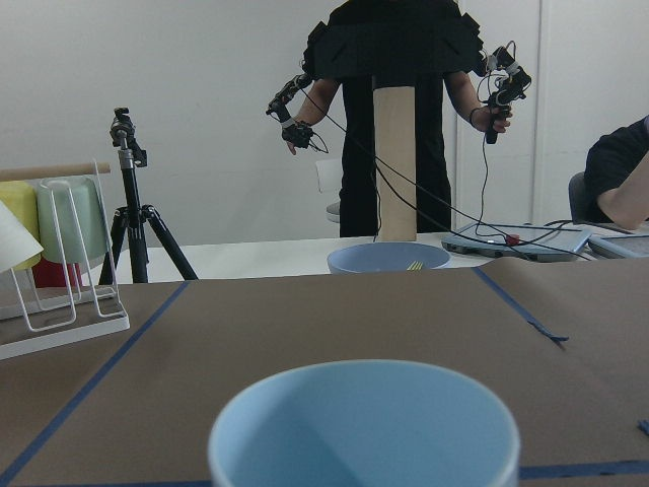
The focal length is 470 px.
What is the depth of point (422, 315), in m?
0.50
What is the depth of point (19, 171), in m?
0.47
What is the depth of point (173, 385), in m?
0.38
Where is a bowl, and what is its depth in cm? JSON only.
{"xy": [377, 256], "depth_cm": 83.1}
